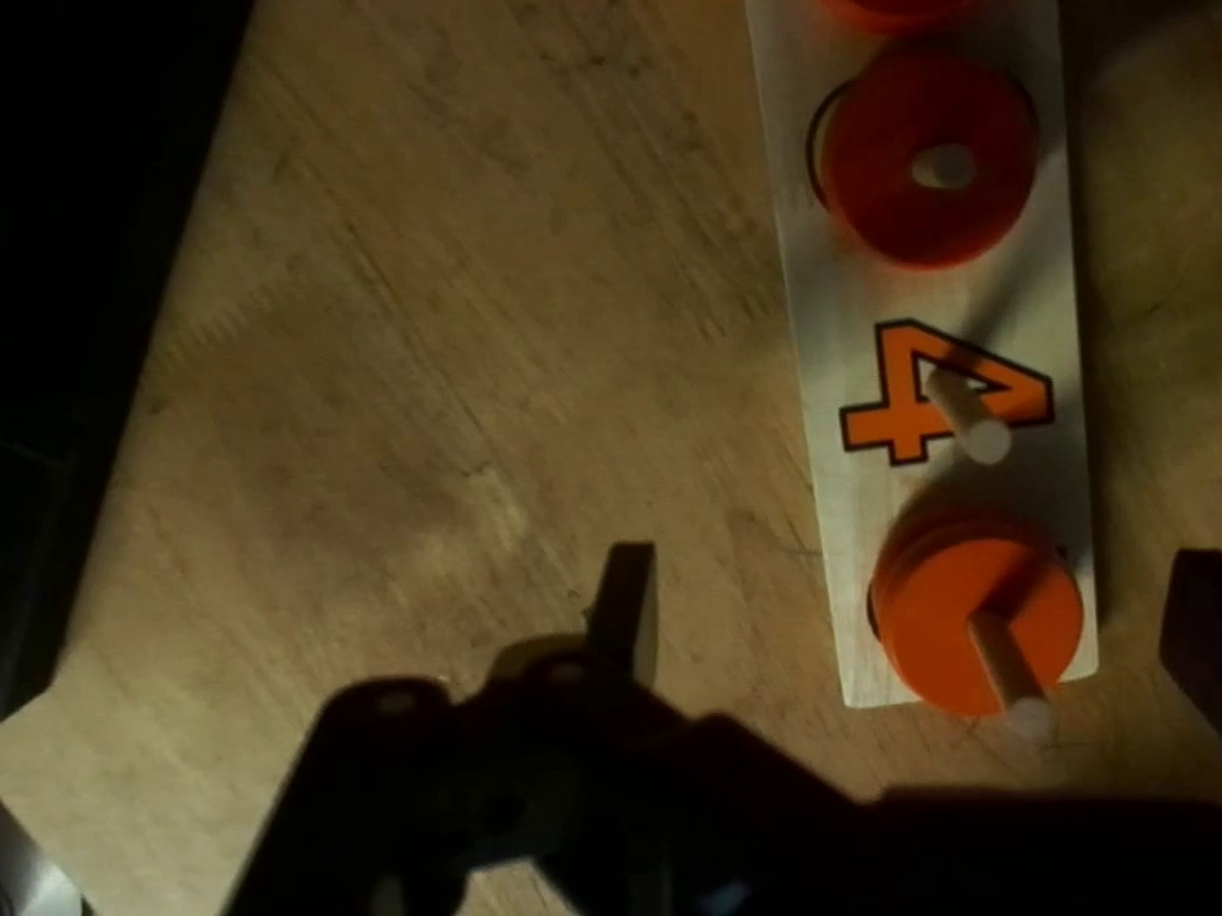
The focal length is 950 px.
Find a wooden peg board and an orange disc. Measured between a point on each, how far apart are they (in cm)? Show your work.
Wooden peg board: at (994, 306), depth: about 17.5 cm
Orange disc: at (924, 104), depth: about 15.6 cm
Gap in the image plane: about 3.4 cm
Depth gap = 17.5 - 15.6 = 1.9 cm
Total distance = sqrt(gap in the image plane^2 + depth gap^2) = sqrt(3.4^2 + 1.9^2) = 3.9 cm
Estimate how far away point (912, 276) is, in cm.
17.4
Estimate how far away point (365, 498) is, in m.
0.200
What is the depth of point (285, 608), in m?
0.207
